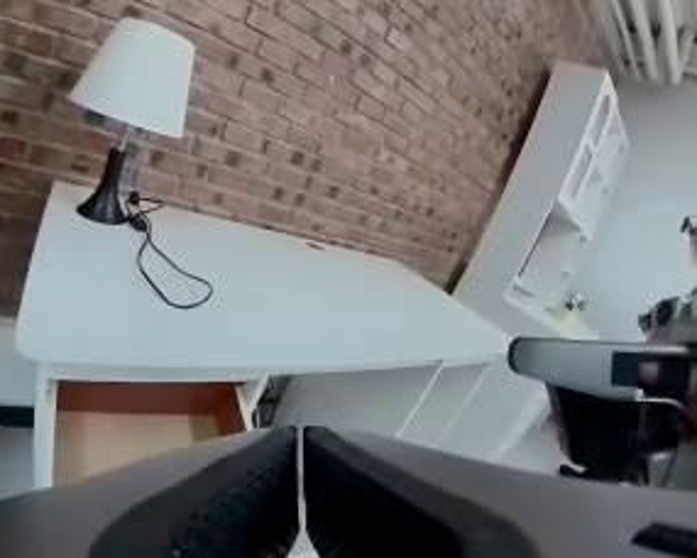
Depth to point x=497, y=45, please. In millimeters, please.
1359 millimeters
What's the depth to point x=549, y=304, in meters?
2.184 meters
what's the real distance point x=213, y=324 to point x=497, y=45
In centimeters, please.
158.8 centimeters
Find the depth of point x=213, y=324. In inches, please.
19.0 inches
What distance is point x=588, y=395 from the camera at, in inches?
8.5 inches
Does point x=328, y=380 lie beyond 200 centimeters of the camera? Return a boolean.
false
